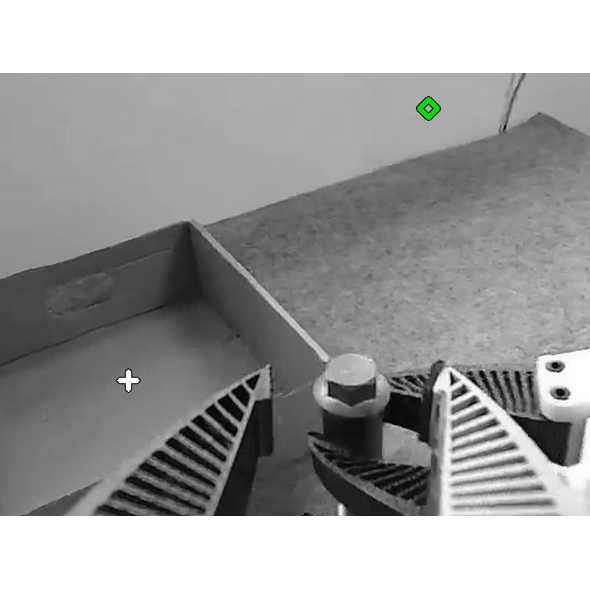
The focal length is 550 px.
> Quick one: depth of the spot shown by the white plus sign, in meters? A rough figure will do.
0.41 m
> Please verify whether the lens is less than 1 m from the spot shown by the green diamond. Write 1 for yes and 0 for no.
1
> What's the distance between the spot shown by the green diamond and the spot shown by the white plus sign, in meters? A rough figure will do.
0.47 m
